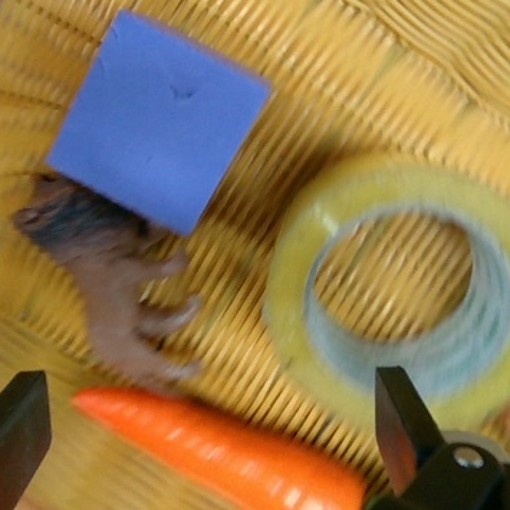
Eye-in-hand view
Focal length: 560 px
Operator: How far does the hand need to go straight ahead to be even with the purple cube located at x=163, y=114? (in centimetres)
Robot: 4 centimetres
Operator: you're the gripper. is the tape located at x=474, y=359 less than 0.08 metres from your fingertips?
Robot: no
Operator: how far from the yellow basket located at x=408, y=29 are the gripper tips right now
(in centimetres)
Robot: 16 centimetres
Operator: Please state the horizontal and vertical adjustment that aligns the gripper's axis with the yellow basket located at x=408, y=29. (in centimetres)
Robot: 8 centimetres to the right; 11 centimetres up
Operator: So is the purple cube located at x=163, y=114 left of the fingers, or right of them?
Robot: left
